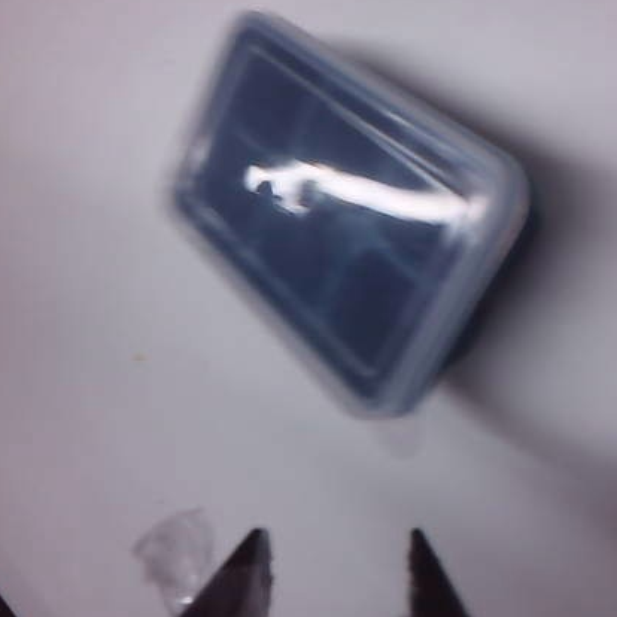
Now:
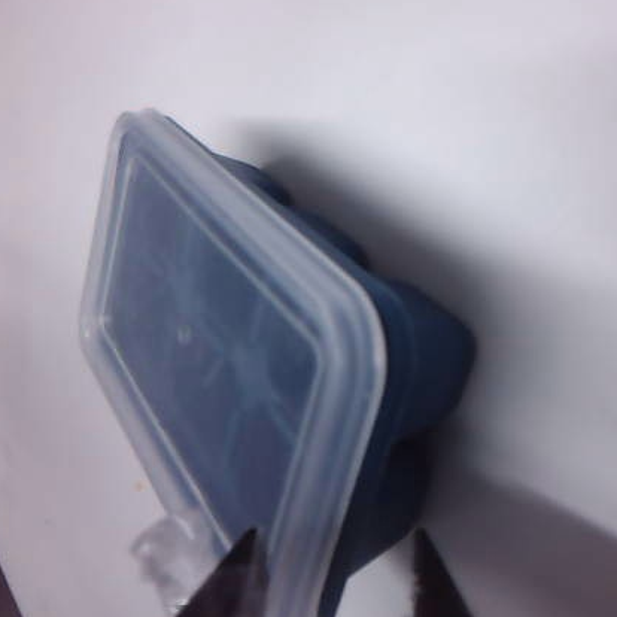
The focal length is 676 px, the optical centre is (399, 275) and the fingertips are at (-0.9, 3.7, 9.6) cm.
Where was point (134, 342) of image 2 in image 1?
[234, 199]
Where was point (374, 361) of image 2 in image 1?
[519, 210]
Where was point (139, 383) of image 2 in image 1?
[237, 233]
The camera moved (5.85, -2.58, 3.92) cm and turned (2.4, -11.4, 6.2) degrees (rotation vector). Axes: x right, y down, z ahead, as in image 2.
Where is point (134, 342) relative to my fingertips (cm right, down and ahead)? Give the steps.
Match in image 1: (234, 199)
Lens distortion: small
With the camera's turn undone = (234, 199) rotated by (-2.4, 11.4, -6.2) degrees = (366, 240)
Shift in x = 366 - 134 = 232 px
Pixels from centre = 366 - 399 = -33 px
Depth = (focal length * move right - pixels from centre * move ahead) / shift = (676 * 5.85 - (-33) * 3.92) / 232 = (3954.6 - (-129.36)) / 232 = 4083.96 / 232 = 17.6 cm
Right of the camera = (x - centre x) * depth / focal length = (134 - 399) * 17.6 / 676 = -6.9 cm
Down from the camera = (y - centre y) * depth / focal length = (342 - 275) * 17.6 / 676 = 1.7 cm
Offset = (right, down, depth) - fingertips = (-6.9, 1.7, 17.6) - (-0.9, 3.7, 9.6) = (-6.0, -2.0, 8.0) cm
If I closed now, would that point be between the fingertips? no
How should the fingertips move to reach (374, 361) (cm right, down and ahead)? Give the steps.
Match in image 1: (519, 210)
Lens distortion: small
With the camera's turn undone = (519, 210) rotated by (-2.4, 11.4, -6.2) degrees = (657, 215)
Shift in x = 657 - 374 = 283 px
Pixels from centre = 657 - 399 = 258 px
Depth = (focal length * move right - pixels from centre * move ahead) / shift = (676 * 5.85 - 258 * 3.92) / 283 = (3954.6 - 1011.36) / 283 = 2943.24 / 283 = 10.4 cm
Right of the camera = (x - centre x) * depth / focal length = (374 - 399) * 10.4 / 676 = -0.4 cm
Down from the camera = (y - centre y) * depth / focal length = (361 - 275) * 10.4 / 676 = 1.3 cm
Offset = (right, down, depth) - fingertips = (-0.4, 1.3, 10.4) - (-0.9, 3.7, 9.6) = (0.5, -2.4, 0.8) cm
If I closed now, would that point be between the fingertips? no
